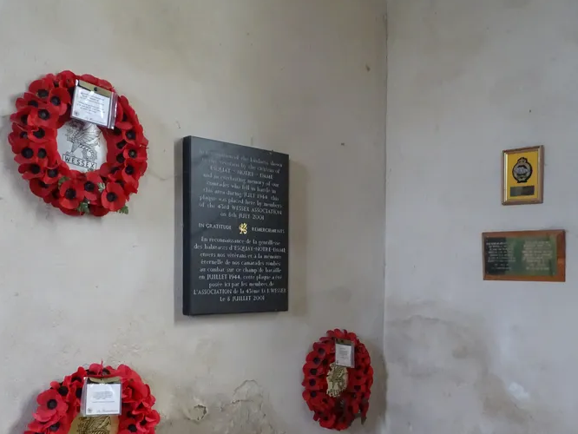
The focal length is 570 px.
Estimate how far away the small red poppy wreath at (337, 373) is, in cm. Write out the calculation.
Edge pixels: (337, 329), (337, 431)
True size ≈ 39.4 cm
Size in the image = 431 - 329 = 102 px
Distance = focal length · true size / size in the image = 570 · 39.4 / 102 = 220.2 cm
